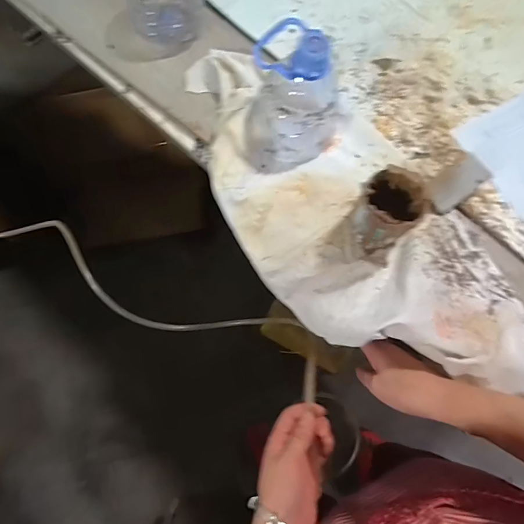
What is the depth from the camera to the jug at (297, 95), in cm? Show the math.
Edge pixels: (294, 17), (279, 173)
True size across the line of sight ≈ 16.9 cm
Size in pixels = sqrt((294 - 279)^2 + (173 - 17)^2) = 157 px
Focal length ≈ 370 px
Distance = focal length * true size / size in pixels = 370 * 16.9 / 157 = 39.8 cm
